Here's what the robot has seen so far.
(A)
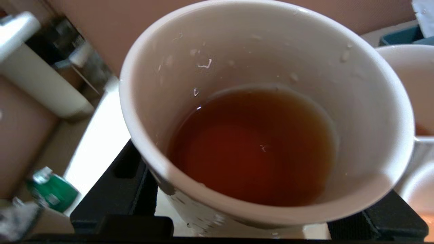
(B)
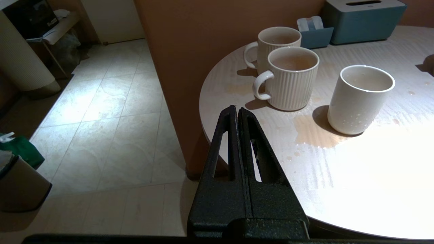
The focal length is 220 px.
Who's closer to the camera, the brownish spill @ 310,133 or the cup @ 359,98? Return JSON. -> {"result": "cup"}
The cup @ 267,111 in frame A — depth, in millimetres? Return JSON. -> {"result_mm": 124}
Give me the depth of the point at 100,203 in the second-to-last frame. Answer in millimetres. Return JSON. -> {"result_mm": 67}
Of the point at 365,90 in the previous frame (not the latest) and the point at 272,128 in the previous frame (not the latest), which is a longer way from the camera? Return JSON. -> {"result": "point at 272,128 in the previous frame (not the latest)"}
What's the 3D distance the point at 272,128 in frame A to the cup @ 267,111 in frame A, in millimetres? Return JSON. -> {"result_mm": 10}
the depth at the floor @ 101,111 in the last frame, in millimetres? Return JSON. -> {"result_mm": 1566}
